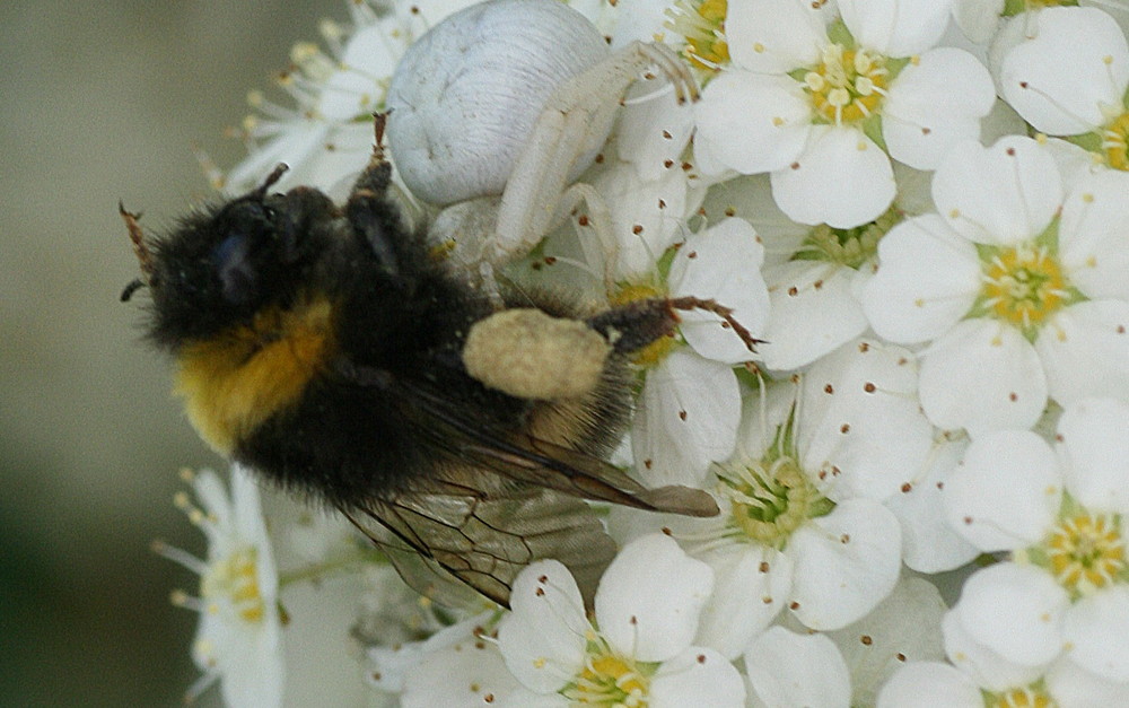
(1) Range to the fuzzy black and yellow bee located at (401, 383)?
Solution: Approx. 6 cm
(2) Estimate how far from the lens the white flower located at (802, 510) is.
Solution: Approx. 6 cm
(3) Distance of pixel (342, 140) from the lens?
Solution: Approx. 8 cm
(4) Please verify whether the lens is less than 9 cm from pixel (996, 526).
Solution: Yes
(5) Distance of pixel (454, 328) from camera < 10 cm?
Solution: Yes
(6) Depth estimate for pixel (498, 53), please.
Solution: Approx. 7 cm
